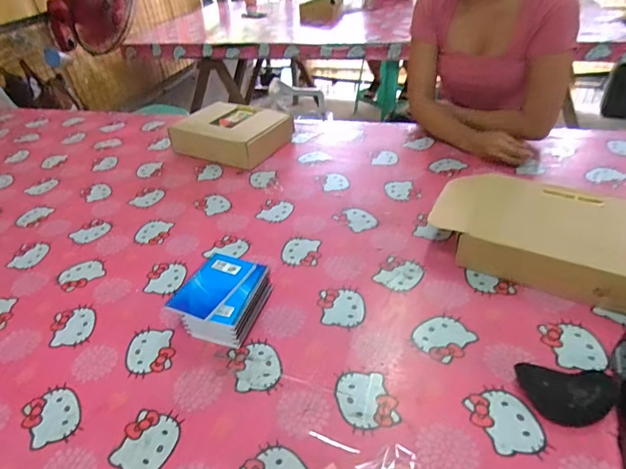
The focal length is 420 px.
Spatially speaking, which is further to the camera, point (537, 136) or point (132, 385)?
point (537, 136)

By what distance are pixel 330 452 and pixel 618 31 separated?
220.2 centimetres

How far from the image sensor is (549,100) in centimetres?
102.3

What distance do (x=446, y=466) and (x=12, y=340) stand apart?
0.660m

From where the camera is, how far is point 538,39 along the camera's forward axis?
0.975m

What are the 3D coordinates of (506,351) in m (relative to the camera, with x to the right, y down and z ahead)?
(0.264, 0.162, 0.605)

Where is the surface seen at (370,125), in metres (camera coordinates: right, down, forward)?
(0.166, -0.322, 1.262)

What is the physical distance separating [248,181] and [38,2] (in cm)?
177.5

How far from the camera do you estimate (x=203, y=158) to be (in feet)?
3.587

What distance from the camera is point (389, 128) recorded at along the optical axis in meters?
1.226

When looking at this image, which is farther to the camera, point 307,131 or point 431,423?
point 307,131

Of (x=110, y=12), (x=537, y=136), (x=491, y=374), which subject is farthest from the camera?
(x=110, y=12)

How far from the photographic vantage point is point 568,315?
655 millimetres

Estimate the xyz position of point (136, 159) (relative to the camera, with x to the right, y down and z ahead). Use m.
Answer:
(-0.490, -0.206, 1.130)

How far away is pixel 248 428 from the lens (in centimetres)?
52.4

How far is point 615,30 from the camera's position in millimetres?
1938

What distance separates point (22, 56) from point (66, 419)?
1.844m

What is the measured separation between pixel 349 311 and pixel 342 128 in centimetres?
73.0

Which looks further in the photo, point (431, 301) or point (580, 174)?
point (580, 174)

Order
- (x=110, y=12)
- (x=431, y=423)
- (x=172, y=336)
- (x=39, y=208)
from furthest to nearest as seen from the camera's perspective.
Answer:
(x=110, y=12), (x=39, y=208), (x=172, y=336), (x=431, y=423)

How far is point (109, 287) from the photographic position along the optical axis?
2.409 feet

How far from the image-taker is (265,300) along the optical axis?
68.7 cm

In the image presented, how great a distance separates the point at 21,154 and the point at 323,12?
1.817 metres
